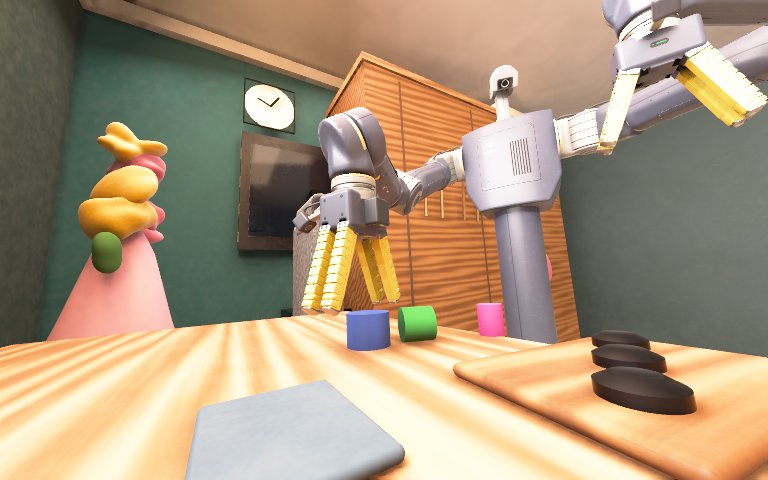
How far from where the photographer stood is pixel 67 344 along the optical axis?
503 mm

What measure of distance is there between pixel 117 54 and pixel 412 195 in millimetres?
2298

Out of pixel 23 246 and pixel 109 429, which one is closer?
pixel 109 429

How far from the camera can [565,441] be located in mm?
140

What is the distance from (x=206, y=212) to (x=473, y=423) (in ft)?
6.907

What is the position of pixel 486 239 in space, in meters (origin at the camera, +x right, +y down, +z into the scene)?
(0.786, -0.004, 2.095)

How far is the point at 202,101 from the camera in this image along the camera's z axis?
6.325 ft

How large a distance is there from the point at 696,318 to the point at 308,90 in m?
4.125

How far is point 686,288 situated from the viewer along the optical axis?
2.628 m

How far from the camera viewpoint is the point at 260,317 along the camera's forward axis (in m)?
1.899

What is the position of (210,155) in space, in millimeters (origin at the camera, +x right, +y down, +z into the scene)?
(-1206, -588, 1900)

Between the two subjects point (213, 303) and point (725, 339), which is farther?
point (725, 339)

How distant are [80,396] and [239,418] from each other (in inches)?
7.53

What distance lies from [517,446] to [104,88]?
2555mm

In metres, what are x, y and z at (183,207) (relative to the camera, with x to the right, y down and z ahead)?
(-1.301, -0.211, 1.774)

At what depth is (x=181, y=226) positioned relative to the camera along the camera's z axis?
5.749ft

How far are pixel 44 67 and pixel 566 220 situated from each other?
467.1cm

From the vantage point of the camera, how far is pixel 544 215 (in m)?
2.566

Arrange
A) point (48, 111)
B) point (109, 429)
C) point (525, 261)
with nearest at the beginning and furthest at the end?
point (109, 429) → point (525, 261) → point (48, 111)

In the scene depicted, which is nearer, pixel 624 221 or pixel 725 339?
pixel 725 339

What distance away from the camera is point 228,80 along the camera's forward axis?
6.689ft

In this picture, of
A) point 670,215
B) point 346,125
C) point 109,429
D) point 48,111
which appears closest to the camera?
point 109,429

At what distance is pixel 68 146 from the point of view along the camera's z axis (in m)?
1.545
